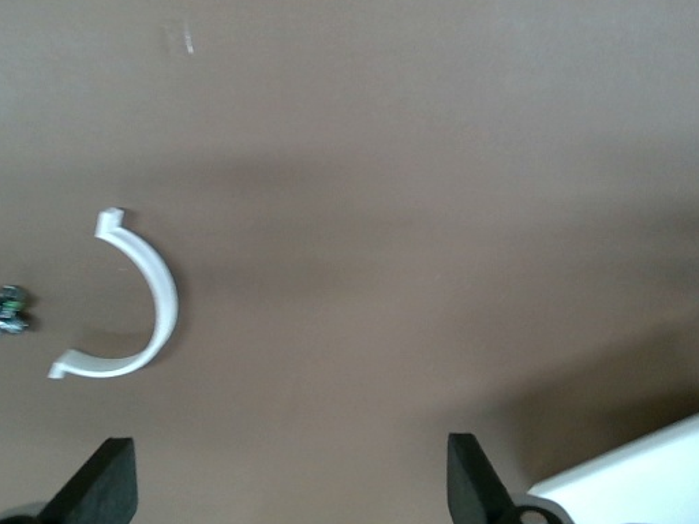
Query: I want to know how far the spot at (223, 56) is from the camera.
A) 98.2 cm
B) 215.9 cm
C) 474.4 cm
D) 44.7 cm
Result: D)
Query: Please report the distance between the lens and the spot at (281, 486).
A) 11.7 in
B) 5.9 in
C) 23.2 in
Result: C)
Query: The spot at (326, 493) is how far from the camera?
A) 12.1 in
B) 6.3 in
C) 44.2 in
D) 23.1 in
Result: D)
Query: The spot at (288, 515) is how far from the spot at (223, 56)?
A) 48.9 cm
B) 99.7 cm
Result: A)
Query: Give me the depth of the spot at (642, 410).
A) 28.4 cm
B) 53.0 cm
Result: B)
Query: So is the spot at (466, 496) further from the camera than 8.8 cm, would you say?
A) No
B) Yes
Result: B)
